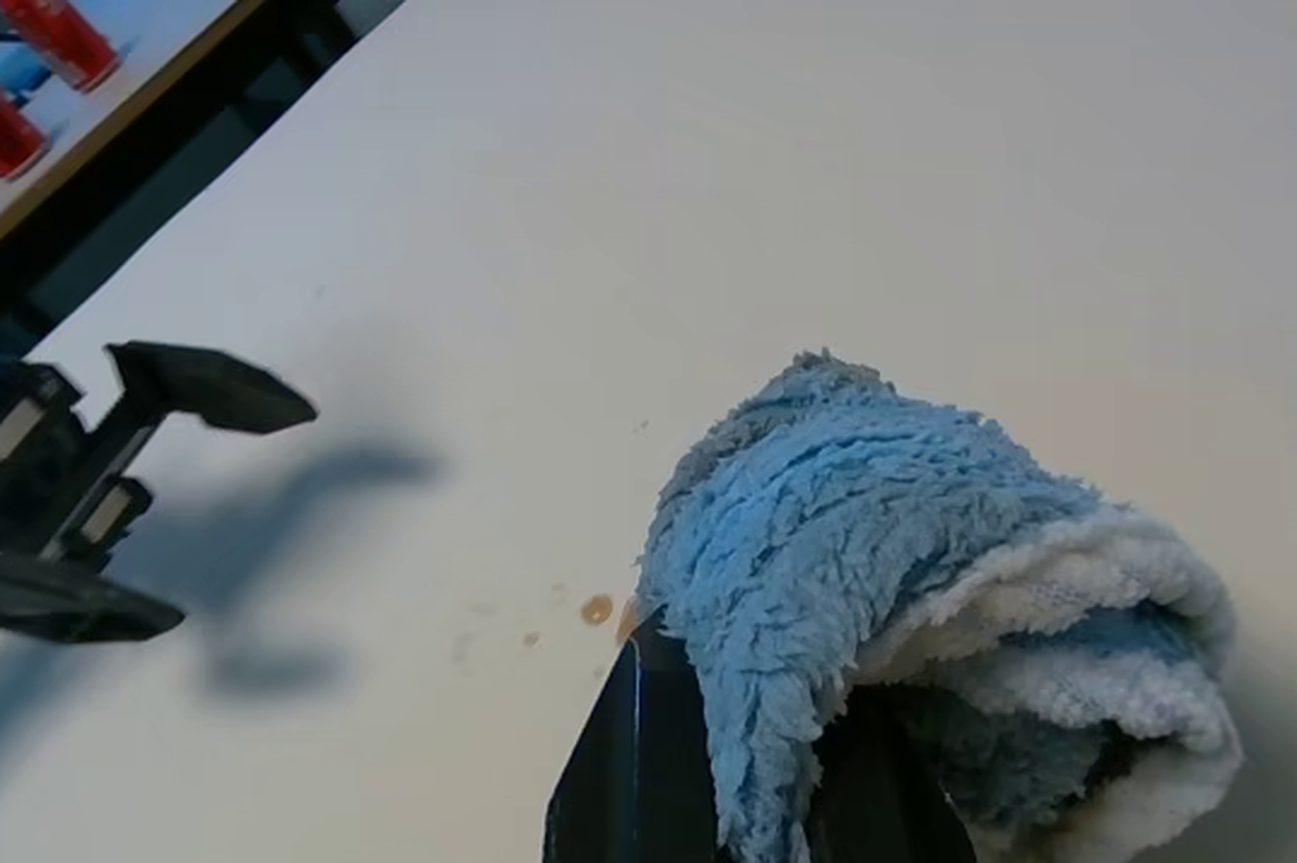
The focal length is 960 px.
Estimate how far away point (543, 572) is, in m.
0.279
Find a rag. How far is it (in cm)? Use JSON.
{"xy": [857, 536], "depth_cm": 9.7}
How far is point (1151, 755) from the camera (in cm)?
10.9
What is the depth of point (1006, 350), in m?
0.238
